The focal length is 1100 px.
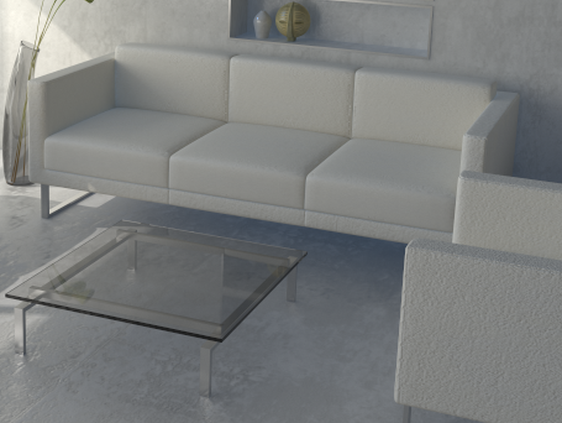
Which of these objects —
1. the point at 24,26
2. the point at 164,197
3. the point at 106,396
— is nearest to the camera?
the point at 106,396

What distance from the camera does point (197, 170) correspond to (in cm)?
427

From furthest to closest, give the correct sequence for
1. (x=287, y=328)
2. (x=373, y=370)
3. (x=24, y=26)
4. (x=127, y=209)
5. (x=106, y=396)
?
(x=24, y=26) → (x=127, y=209) → (x=287, y=328) → (x=373, y=370) → (x=106, y=396)

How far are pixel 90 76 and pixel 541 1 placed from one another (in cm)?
194

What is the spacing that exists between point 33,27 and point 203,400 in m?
2.72

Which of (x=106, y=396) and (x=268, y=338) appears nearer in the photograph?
(x=106, y=396)

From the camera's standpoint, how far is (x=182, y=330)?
3.21 metres

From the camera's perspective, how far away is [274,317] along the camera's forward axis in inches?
149

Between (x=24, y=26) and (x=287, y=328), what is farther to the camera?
(x=24, y=26)

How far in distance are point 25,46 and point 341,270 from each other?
1779mm

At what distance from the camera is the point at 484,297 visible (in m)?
2.76

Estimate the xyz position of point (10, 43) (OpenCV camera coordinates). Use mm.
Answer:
(-1355, -835, 5383)

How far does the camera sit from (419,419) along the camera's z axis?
3180 mm

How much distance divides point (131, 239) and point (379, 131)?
1.26 metres

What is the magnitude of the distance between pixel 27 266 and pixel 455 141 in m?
1.78

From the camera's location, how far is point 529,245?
337cm

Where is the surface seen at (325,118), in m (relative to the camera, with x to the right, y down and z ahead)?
(0.19, -0.40, 4.67)

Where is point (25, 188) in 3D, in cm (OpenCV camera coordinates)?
(-117, -10, 498)

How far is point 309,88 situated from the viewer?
4.65 m

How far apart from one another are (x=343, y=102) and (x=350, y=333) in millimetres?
1266

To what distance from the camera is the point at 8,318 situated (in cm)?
367

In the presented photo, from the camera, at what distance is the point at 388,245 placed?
4493mm

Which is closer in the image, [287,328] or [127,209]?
[287,328]
